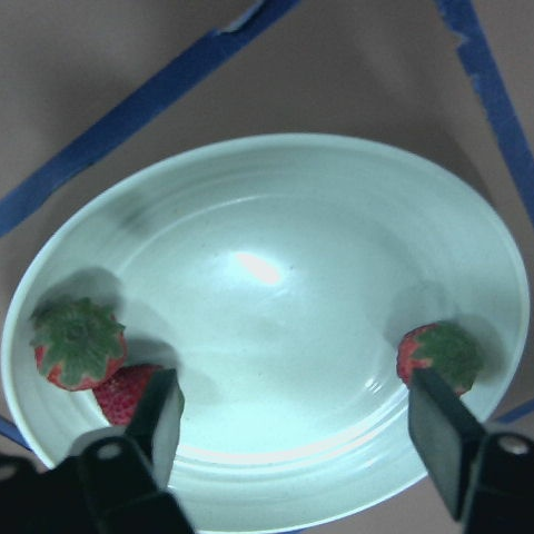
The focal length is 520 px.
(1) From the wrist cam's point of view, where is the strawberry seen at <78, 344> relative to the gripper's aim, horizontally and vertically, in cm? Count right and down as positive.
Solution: [-7.4, -0.7]
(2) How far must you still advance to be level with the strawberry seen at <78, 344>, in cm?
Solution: 2.2
